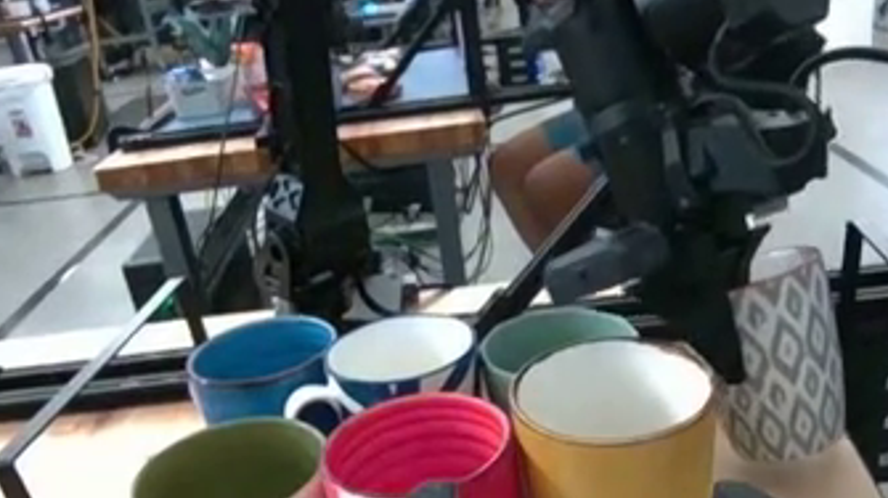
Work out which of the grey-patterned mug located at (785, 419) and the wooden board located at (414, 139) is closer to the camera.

The grey-patterned mug

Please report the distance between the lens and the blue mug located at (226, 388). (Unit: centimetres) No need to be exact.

Approximately 47 centimetres

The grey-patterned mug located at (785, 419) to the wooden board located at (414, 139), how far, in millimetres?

Approximately 1374 millimetres

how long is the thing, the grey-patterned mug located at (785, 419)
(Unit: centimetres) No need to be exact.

Approximately 12 centimetres

